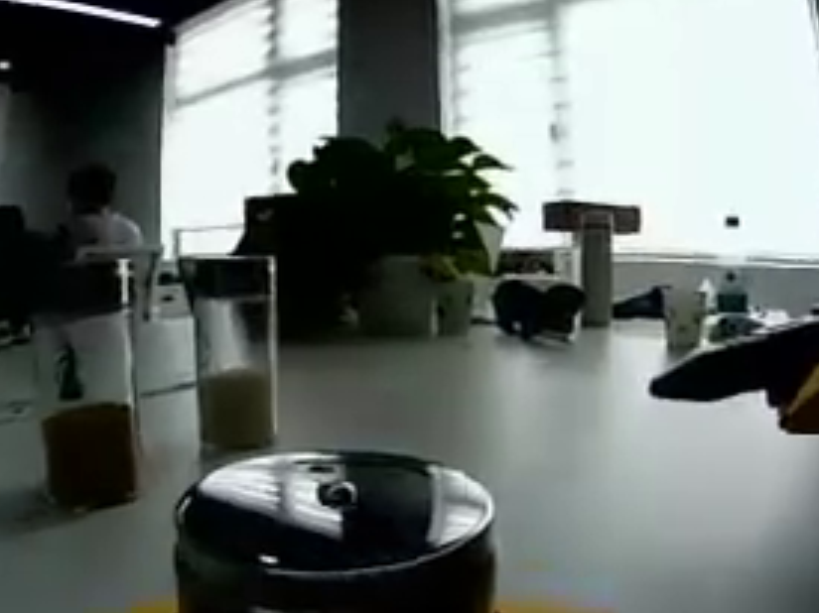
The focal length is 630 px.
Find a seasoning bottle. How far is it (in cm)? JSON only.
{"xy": [233, 287], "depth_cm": 38.0}
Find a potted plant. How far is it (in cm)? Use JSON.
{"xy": [397, 212], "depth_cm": 98.6}
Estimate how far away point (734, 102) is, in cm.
193.4
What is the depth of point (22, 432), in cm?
42.2
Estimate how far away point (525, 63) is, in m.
2.495
